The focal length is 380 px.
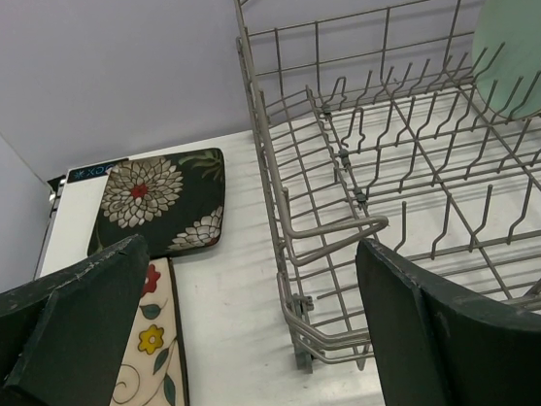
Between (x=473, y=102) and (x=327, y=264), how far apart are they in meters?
0.39

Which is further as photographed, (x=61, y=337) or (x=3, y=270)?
(x=3, y=270)

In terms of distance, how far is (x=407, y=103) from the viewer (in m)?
0.65

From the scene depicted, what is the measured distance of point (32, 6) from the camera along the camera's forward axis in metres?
0.48

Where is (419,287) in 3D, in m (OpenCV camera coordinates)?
(0.036, 0.020, 0.092)

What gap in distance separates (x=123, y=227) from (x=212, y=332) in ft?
0.72

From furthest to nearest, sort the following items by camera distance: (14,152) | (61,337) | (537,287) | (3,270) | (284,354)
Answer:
(14,152) → (3,270) → (284,354) → (537,287) → (61,337)

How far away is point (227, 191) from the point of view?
0.59 meters

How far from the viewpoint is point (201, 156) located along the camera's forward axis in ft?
2.02

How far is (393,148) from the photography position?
58.2 cm

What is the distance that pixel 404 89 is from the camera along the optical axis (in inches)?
26.24

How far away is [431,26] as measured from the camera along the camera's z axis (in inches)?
23.44

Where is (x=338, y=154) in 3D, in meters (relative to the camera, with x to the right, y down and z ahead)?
(0.099, -0.070, 0.556)

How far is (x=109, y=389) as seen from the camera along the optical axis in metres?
0.11

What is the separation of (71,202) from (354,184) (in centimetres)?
45.5

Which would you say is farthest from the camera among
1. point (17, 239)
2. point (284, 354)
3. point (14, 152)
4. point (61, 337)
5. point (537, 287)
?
point (14, 152)

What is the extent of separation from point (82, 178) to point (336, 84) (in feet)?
1.53

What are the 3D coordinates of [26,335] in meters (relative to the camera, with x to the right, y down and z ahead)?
(-0.049, 0.027, 0.075)

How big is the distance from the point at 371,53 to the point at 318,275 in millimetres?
373

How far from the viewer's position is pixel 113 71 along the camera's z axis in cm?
56.0

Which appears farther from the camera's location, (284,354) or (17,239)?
(17,239)

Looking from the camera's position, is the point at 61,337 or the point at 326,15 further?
the point at 326,15

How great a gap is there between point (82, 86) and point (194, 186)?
22.6 centimetres
